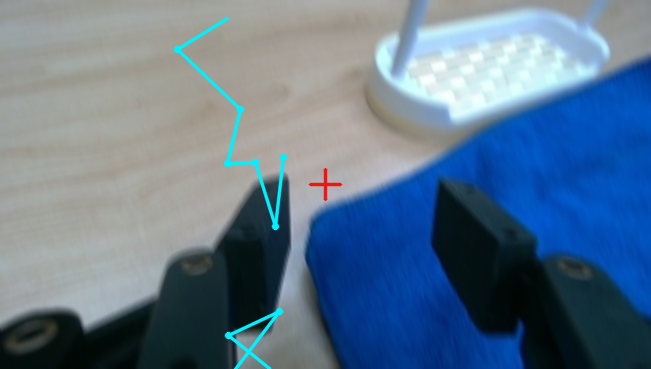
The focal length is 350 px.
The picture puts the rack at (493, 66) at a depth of 0.218 m.
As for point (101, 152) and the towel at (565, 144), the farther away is the towel at (565, 144).
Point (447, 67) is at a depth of 0.211 m.
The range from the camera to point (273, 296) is 0.081 m.
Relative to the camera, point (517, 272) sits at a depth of 0.071 m.
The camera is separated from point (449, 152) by 0.174 m.
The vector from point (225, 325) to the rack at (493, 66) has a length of 0.227 m.
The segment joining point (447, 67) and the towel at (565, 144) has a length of 0.080 m.
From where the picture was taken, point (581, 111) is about 0.212 m away.
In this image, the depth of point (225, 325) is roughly 0.052 m.
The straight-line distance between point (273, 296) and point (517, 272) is 0.053 m.
